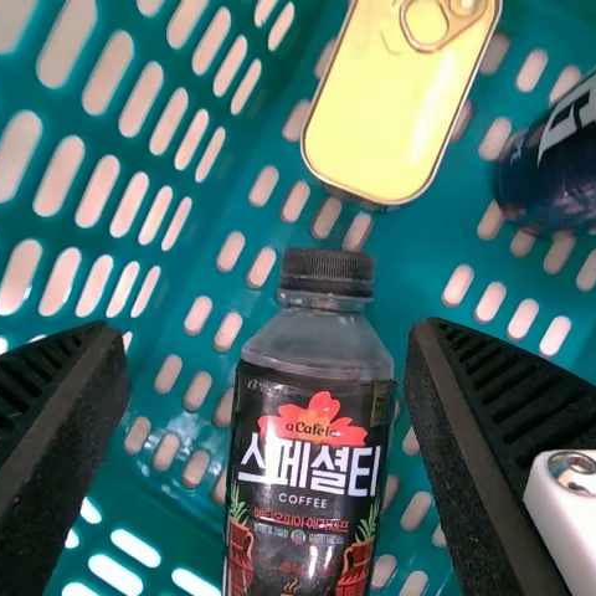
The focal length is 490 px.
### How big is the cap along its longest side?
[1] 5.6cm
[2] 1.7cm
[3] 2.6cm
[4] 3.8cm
4

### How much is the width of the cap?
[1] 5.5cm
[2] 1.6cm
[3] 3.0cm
2

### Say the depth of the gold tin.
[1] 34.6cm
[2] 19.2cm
2

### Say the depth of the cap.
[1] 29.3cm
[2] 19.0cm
2

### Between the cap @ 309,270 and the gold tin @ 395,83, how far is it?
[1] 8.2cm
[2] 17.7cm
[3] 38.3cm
1

